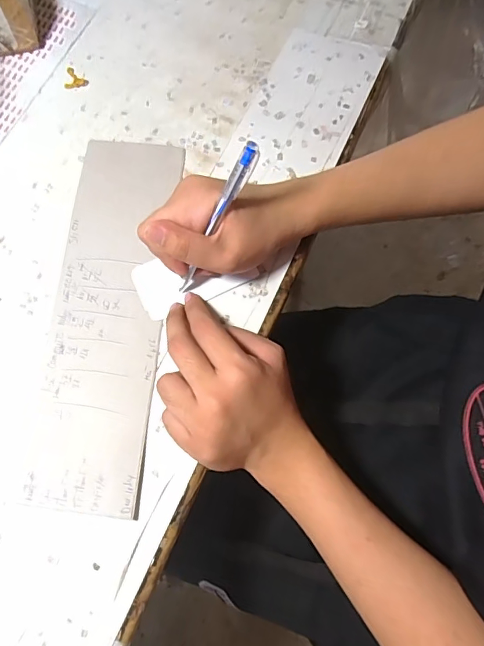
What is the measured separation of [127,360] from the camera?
0.36 metres

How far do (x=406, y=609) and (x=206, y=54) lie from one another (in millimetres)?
494

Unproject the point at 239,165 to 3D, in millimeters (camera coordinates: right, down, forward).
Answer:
(-3, -99, 286)

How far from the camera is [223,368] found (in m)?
0.32

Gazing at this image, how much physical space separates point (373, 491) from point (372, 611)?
9.8cm

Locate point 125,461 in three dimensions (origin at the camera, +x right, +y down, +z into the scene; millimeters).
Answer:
(-90, 105, 333)

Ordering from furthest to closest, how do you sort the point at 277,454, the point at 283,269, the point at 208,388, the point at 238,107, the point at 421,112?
the point at 421,112, the point at 238,107, the point at 283,269, the point at 277,454, the point at 208,388

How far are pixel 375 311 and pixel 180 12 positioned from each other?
374mm

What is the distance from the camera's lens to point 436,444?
37.9 centimetres

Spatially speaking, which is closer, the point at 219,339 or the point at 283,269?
the point at 219,339

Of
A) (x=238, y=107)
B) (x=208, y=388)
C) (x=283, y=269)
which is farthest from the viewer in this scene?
(x=238, y=107)

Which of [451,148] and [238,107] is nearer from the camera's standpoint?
[451,148]

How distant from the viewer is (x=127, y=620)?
0.31 meters

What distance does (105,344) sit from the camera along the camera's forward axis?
361 mm

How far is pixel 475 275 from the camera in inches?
52.81

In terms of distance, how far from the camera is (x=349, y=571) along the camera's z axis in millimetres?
317

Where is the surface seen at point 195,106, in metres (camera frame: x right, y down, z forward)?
(-0.046, -0.205, 0.428)

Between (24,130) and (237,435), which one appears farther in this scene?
(24,130)

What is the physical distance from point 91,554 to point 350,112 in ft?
1.44

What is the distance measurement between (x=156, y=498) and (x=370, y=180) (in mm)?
286

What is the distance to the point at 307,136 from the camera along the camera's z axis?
424 millimetres

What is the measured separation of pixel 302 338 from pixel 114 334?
23.8 cm

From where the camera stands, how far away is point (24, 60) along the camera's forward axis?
432 mm
